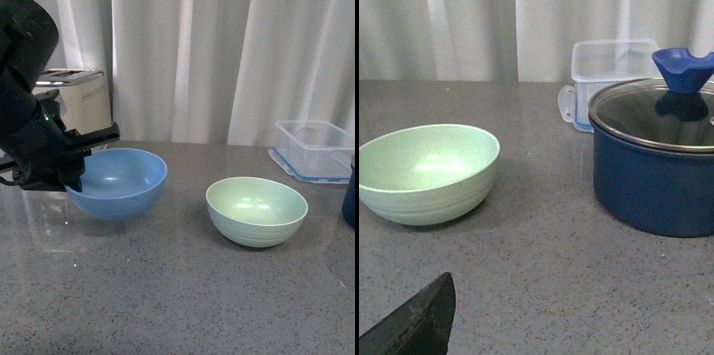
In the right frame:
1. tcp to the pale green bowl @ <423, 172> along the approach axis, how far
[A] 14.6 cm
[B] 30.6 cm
B
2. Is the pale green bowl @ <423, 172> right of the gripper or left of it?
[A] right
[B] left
B
